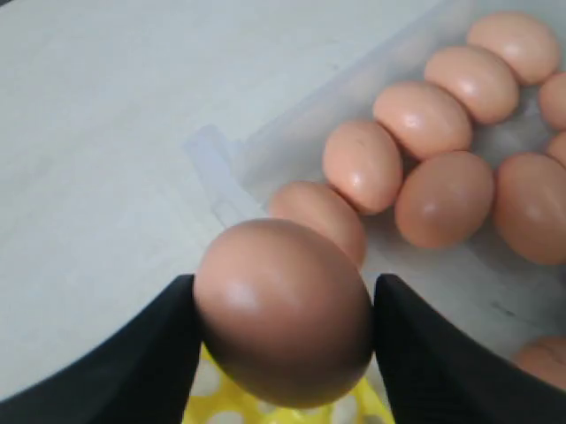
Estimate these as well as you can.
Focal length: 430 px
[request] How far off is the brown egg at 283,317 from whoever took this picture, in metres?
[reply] 0.098 metres
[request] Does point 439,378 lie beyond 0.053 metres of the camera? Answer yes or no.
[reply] yes
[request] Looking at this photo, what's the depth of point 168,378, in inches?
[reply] 3.6 inches
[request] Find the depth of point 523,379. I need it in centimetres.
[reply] 7.0 centimetres
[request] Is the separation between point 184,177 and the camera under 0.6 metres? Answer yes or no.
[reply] yes
